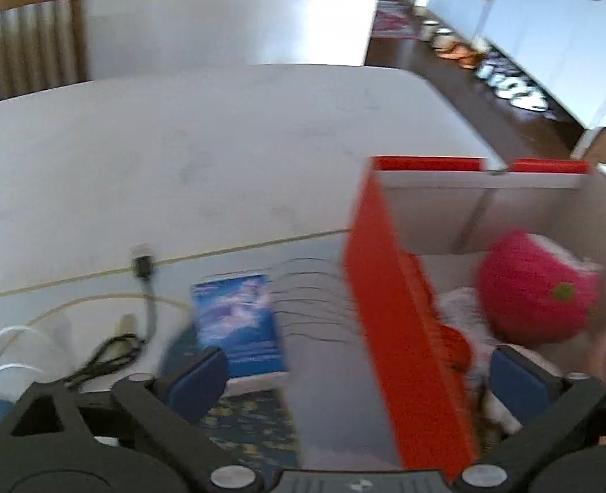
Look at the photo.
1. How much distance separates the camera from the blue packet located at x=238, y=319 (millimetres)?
277
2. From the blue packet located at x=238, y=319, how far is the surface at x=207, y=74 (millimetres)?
363
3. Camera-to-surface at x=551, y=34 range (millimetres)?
1748
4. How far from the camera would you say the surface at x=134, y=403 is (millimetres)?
83
